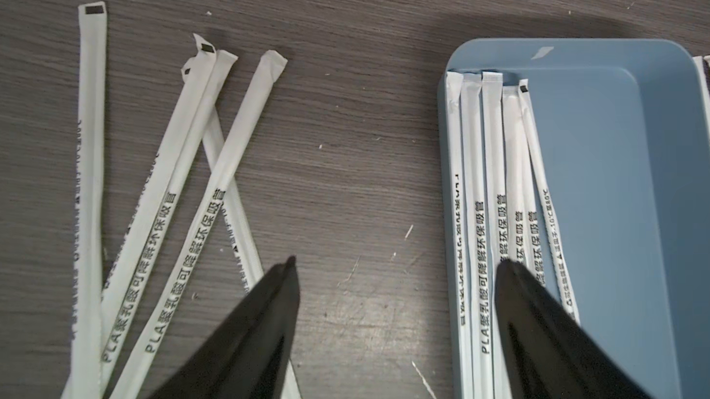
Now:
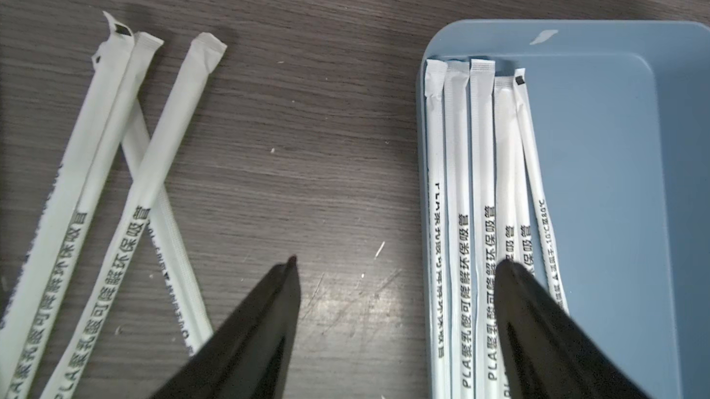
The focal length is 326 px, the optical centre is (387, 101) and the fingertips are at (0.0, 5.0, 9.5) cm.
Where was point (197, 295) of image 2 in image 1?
[258, 267]
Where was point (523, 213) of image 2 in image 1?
[529, 201]
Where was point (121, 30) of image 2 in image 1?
[205, 48]
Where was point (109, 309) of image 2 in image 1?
[190, 275]
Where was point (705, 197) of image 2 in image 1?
[688, 188]
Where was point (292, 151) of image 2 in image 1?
[336, 148]
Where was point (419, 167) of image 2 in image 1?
[441, 162]
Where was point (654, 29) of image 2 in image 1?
[634, 46]
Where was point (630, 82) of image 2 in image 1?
[617, 91]
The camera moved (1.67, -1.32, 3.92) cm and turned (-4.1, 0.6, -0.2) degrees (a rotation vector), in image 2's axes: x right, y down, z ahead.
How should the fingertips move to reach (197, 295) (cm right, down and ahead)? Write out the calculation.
In image 1: (258, 267)
Lens distortion: small
With the camera's turn undone = (258, 267) rotated by (4.1, -0.6, 0.2) degrees = (258, 239)
Disparity in x = 258 - 197 = 61 px
Pixels from centre = 258 - 387 = -129 px
Depth = (focal length * move right - pixels from centre * move ahead) / disparity = (326 * 1.67 - (-129) * 3.92) / 61 = (544.42 - (-505.68)) / 61 = 1050.1 / 61 = 17.2 cm
Right of the camera ~ -10.1 cm
Down from the camera ~ 9.6 cm
From the fingertips = (right, down, depth) - fingertips = (-10.1, 9.6, 17.2) - (0.0, 5.0, 9.5) = (-10.1, 4.6, 7.7) cm
Between the fingers? no
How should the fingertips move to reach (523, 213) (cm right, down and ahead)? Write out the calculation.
In image 1: (529, 201)
Lens distortion: small
With the camera's turn undone = (529, 201) rotated by (4.1, -0.6, 0.2) degrees = (522, 176)
Disparity in y = 176 - 213 = -37 px
Pixels from centre = 176 - 101 = 75 px
Depth = (focal length * move down - pixels from centre * move ahead) / disparity = (326 * (-1.32) - 75 * 3.92) / (-37) = (-430.32 - 294) / (-37) = -724.32 / (-37) = 19.6 cm
Right of the camera ~ 8.2 cm
Down from the camera ~ 6.3 cm
From the fingertips = (right, down, depth) - fingertips = (8.2, 6.3, 19.6) - (0.0, 5.0, 9.5) = (8.2, 1.3, 10.1) cm
Between the fingers? no
